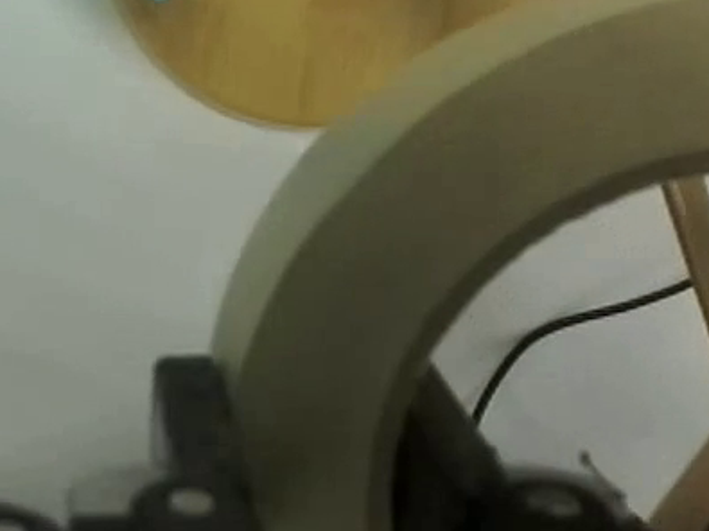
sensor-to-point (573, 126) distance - 14 cm.
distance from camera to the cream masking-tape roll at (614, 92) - 14 cm.
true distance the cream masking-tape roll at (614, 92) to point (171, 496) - 6 cm.
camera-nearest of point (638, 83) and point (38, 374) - Point (638, 83).
